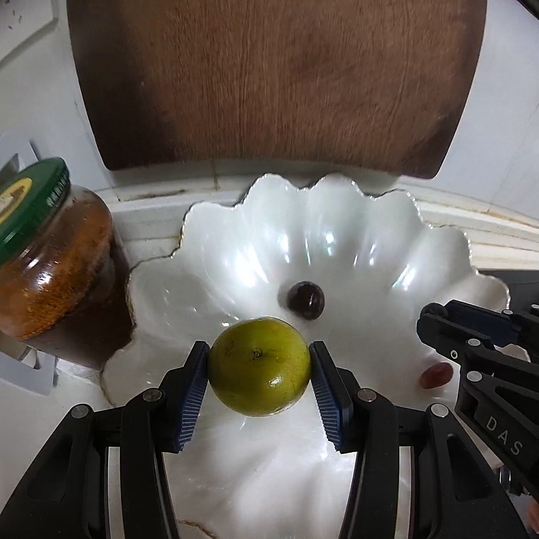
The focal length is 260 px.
**Question:** Suppose the green apple at (259, 367) leans over sideways onto the small red fruit at (435, 375). Which side of the green apple at (259, 367) should be propped, left or right, camera's view?
**Answer:** right

**Question:** In which direction, leftward or rightward from the camera, would a sideways sweep of the green apple at (259, 367) bring it into contact with the small red fruit at (435, 375)?
**Answer:** rightward

